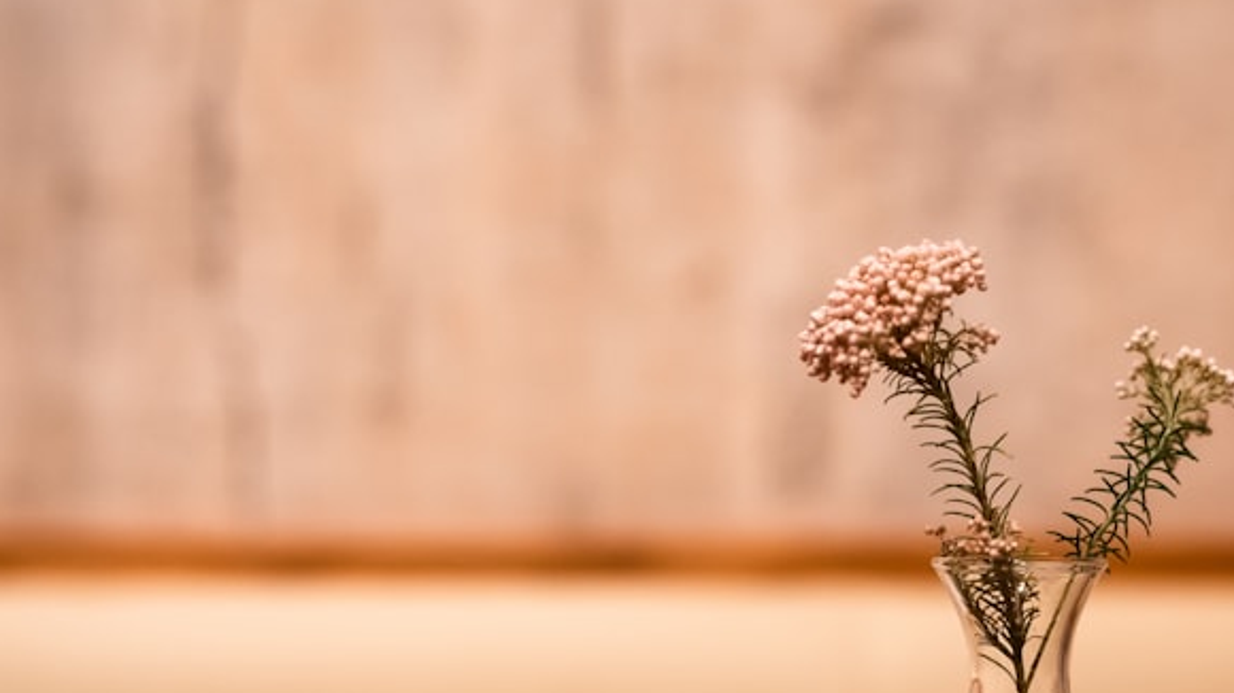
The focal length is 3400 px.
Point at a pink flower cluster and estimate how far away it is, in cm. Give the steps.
Location: (894, 311)
Endpoints: (801, 360), (981, 264)
Size in pixels = √((981 − 801)² + (360 − 264)²) = 204 px
Actual size ≈ 4.9 cm
Distance = focal length × actual size / size in pixels = 3400 × 4.9 / 204 = 81.7 cm
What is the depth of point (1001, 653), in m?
0.837
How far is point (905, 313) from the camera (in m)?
0.807
